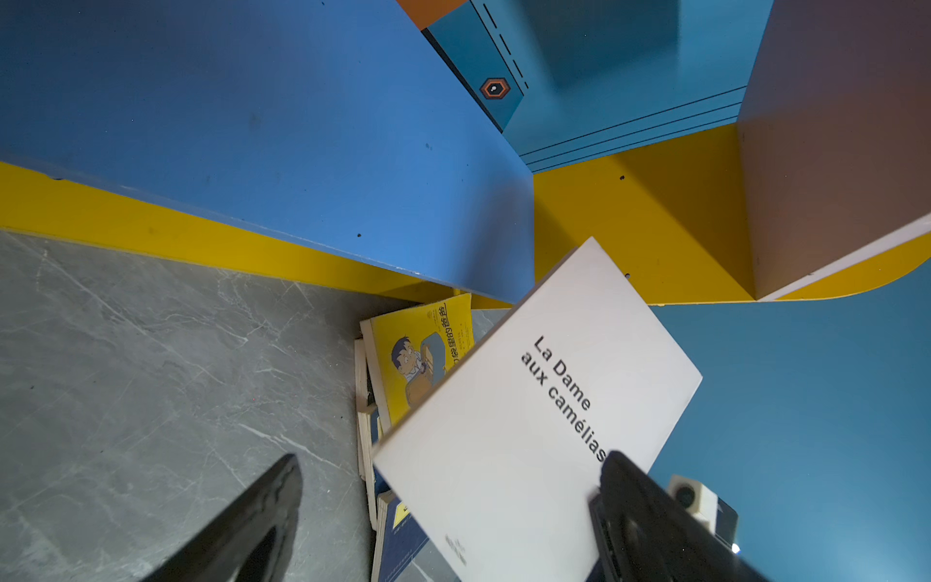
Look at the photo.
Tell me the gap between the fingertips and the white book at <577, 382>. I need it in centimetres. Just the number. 16.0
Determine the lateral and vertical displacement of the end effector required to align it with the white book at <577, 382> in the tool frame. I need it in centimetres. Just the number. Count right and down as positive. (8.8, 7.1)
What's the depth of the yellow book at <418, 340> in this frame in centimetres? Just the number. 42.8
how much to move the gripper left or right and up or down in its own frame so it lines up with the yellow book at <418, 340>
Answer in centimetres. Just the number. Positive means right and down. (-4.2, 16.4)
